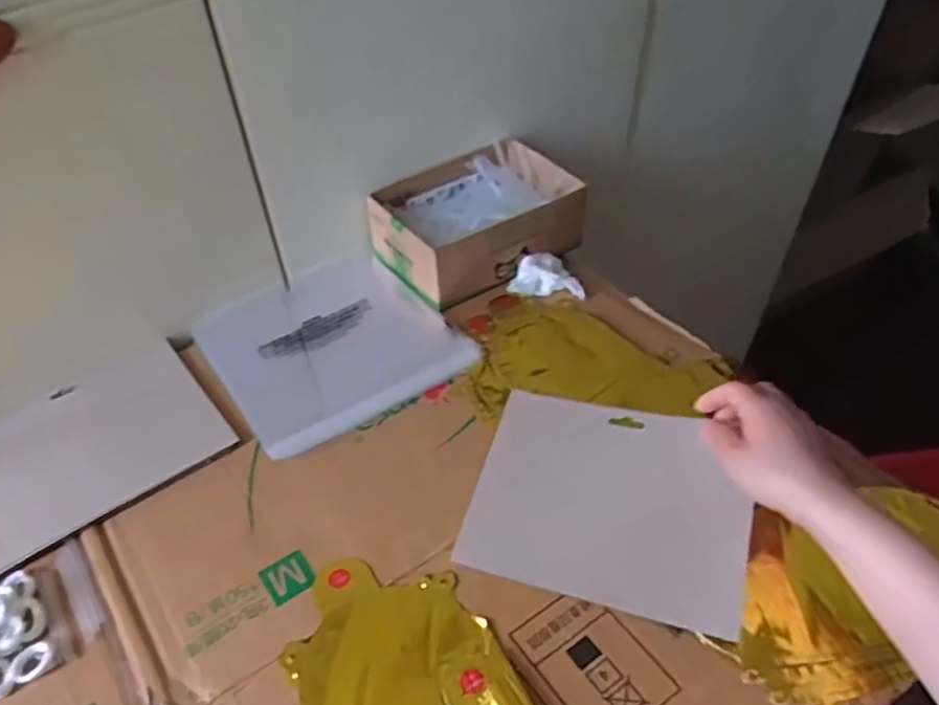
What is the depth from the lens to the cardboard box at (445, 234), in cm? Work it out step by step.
Edges: (384, 264), (575, 176)
Real size across the line of sight ≈ 21.0 cm
Size in the image = √((575 - 384)² + (264 - 176)²) = 210 px
Focal length ≈ 690 px
Distance from the camera = focal length · real size / size in the image = 690 · 21.0 / 210 = 69.0 cm
